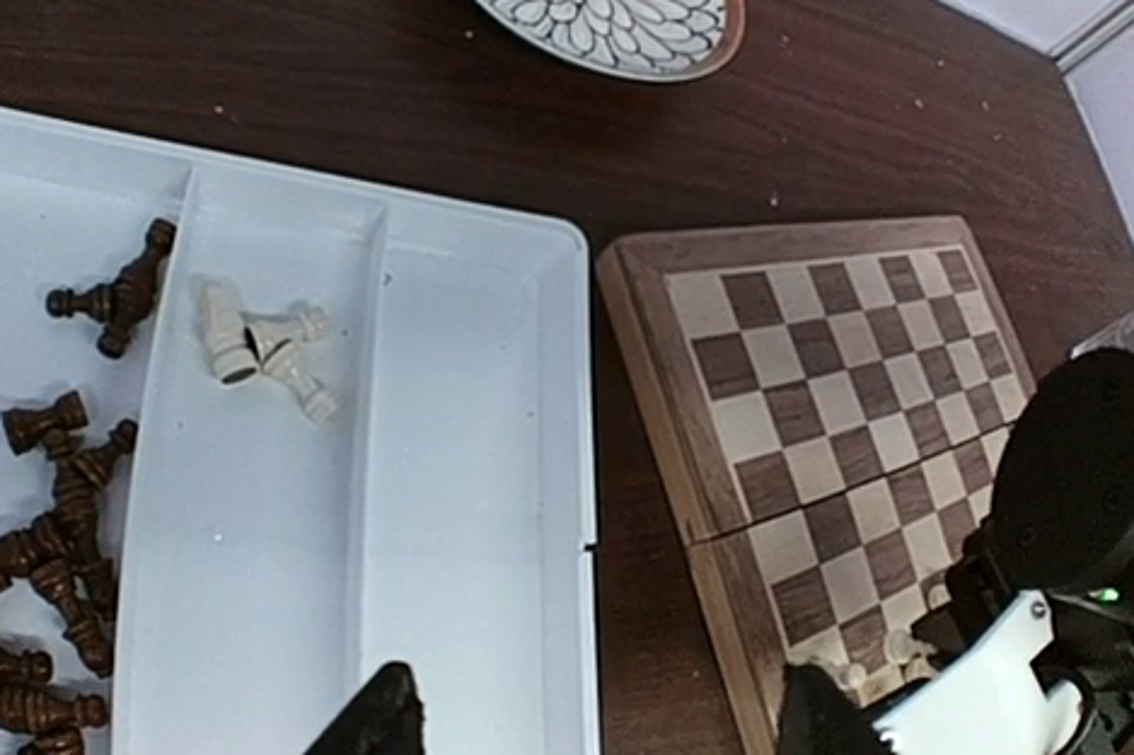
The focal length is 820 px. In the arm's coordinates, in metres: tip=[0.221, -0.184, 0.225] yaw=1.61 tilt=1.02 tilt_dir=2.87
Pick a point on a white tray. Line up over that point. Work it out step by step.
White tray: at (414, 531)
Where the gripper would land: (334, 690)
Error right in the picture ≈ 0.025 m
Error up in the picture ≈ 0.064 m
Picture right, in the arm's axes = (cos(yaw), sin(yaw)) = (cos(1.61), sin(1.61)) = (-0.039, 0.999)
Picture up, in the arm's axes = (-sin(yaw), cos(yaw)) = (-0.999, -0.039)
Move = error right · picture right + error up · picture up = 0.025 · (-0.039, 0.999) + 0.064 · (-0.999, -0.039) = (-0.065, 0.022) m
Target = tip + move = (0.221, -0.184) + (-0.065, 0.022) = (0.156, -0.162) m
Length of the move = √((-0.065)² + 0.022²) = 0.069 m
Lined up before the move (within 0.02 m)? 0.069 ≥ 0.02, so no
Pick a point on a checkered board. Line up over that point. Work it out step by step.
Checkered board: at (832, 381)
Where the gripper would land: (334, 690)
Error right in the picture ≈ 0.222 m
Error up in the picture ≈ 0.156 m
Picture right, in the arm's axes = (cos(yaw), sin(yaw)) = (cos(1.61), sin(1.61)) = (-0.039, 0.999)
Picture up, in the arm's axes = (-sin(yaw), cos(yaw)) = (-0.999, -0.039)
Move = error right · picture right + error up · picture up = 0.222 · (-0.039, 0.999) + 0.156 · (-0.999, -0.039) = (-0.165, 0.216) m
Target = tip + move = (0.221, -0.184) + (-0.165, 0.216) = (0.056, 0.032) m
Length of the move = √((-0.165)² + 0.216²) = 0.272 m
Lined up before the move (within 0.02 m)? 0.272 ≥ 0.02, so no
